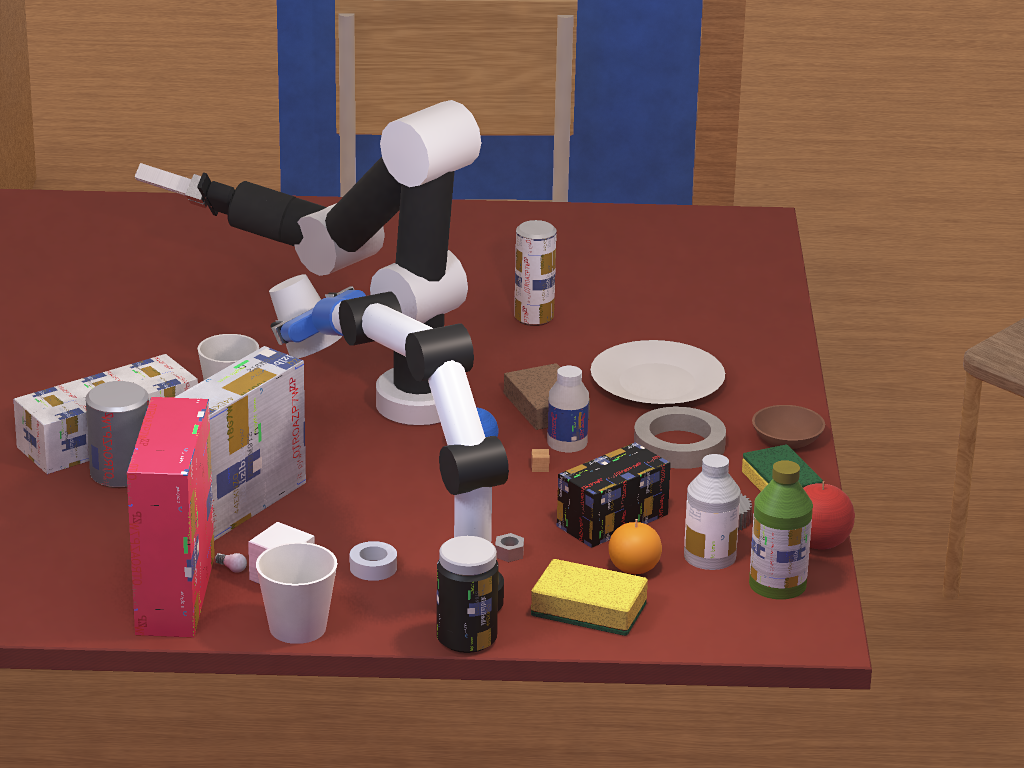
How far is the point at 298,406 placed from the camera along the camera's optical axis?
11.145 feet

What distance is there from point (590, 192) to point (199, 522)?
2371 mm

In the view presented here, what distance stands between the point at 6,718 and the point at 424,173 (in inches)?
60.74

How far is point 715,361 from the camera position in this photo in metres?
3.71

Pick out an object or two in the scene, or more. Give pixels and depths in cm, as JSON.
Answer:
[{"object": "plate", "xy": [657, 372], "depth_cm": 371.3}, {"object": "cup", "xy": [297, 590], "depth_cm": 310.7}]

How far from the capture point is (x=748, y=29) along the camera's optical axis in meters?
7.20

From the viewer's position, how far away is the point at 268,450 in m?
3.37

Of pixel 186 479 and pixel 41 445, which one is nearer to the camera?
pixel 186 479

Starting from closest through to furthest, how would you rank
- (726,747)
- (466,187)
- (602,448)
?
(602,448) < (726,747) < (466,187)

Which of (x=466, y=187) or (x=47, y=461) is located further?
(x=466, y=187)

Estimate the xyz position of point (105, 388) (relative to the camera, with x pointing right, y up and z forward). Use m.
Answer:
(-0.483, -0.005, 3.427)

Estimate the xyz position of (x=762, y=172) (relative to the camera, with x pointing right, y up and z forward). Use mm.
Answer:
(559, 472, 6436)

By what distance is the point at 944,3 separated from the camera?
738.3 centimetres

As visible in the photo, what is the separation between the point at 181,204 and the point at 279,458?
0.85m

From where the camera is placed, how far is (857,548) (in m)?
5.04

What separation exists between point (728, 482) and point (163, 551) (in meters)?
0.65

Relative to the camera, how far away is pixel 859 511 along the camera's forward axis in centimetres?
514.9

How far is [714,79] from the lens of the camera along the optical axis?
5089 millimetres
